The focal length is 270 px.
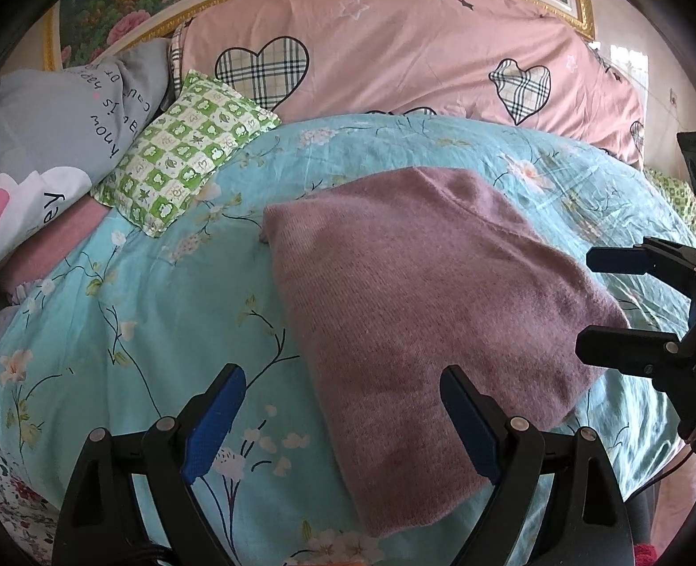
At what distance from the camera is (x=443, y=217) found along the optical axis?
0.219m

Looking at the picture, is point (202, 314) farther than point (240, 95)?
No

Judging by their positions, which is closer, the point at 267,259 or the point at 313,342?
the point at 313,342

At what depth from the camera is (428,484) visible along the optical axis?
0.099 meters

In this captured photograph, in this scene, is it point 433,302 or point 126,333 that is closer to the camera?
point 433,302

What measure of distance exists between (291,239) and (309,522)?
211 millimetres

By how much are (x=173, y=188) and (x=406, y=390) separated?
0.451 metres

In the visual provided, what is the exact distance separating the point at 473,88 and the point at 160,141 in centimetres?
66.2

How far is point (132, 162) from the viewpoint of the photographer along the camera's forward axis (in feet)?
1.103

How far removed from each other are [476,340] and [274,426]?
0.441 feet

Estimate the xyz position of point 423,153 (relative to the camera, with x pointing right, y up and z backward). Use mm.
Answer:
(126, 218, -409)

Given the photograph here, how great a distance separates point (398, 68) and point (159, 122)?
48.7cm

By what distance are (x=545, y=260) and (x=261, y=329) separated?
23.4 centimetres

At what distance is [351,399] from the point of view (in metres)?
0.135

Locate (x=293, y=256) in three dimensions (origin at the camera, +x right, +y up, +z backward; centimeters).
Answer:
(-4.2, 2.1, -21.1)

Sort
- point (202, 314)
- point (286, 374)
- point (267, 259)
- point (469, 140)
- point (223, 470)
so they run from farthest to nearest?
point (469, 140) > point (267, 259) > point (202, 314) > point (286, 374) > point (223, 470)

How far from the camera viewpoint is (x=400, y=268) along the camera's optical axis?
0.588 ft

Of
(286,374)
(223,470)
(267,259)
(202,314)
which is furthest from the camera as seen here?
(267,259)

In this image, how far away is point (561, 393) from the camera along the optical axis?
0.383 ft

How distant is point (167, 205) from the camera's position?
358 millimetres

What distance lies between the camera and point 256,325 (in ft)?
0.705

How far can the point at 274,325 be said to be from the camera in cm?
21.4

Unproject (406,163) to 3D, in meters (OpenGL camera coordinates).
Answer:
(0.092, 0.189, -0.394)
